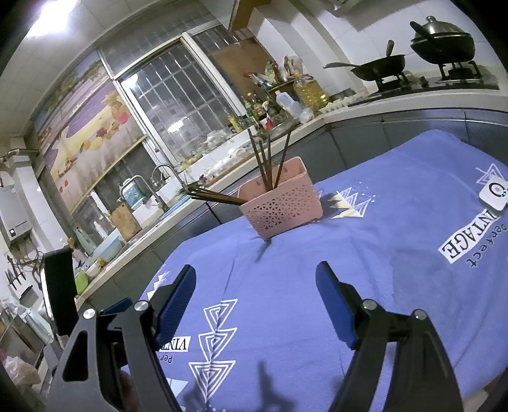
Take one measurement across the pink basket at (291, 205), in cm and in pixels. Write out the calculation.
Actual span ~ 15.8 cm
Edge pixels: (243, 214), (312, 185)
Apparent span = sqrt((312 - 243)**2 + (214 - 185)**2) = 75 px
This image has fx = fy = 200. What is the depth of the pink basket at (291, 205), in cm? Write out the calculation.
Depth = focal length * actual span / apparent span = 200 * 15.8 / 75 = 42.1 cm
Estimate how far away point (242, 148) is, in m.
1.007
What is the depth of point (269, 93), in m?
1.162
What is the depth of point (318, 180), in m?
1.009
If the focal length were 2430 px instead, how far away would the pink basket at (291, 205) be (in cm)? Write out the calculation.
Depth = focal length * actual span / apparent span = 2430 * 15.8 / 75 = 511.9 cm
